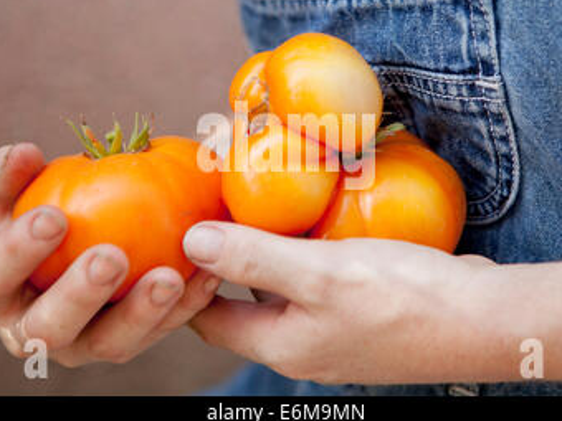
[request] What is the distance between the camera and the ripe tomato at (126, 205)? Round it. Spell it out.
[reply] eighteen inches
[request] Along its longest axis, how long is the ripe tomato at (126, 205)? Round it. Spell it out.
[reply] four inches
